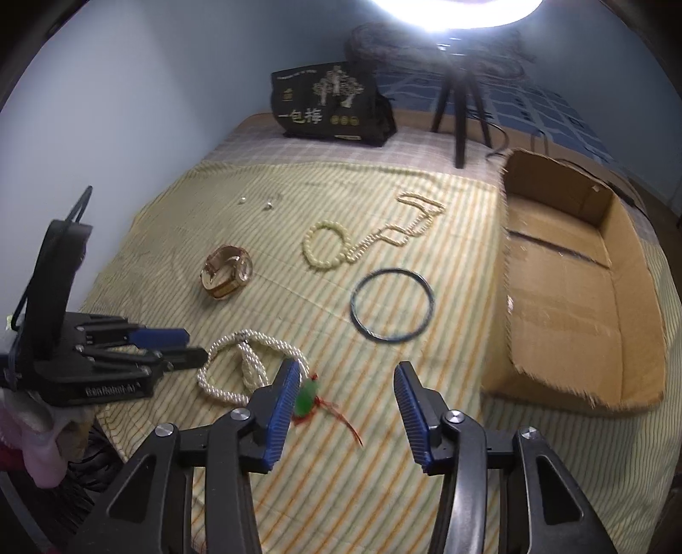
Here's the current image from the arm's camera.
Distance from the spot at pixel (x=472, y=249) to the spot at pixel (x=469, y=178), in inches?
5.3 inches
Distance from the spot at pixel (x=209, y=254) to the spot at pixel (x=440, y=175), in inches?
12.1 inches
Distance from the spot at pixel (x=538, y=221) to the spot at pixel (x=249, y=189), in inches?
15.5 inches
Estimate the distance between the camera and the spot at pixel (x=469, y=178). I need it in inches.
11.6 inches
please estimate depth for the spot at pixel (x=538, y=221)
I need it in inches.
9.0 inches
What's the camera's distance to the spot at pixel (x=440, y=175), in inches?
11.5 inches
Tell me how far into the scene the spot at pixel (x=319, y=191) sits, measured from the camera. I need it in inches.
12.6 inches
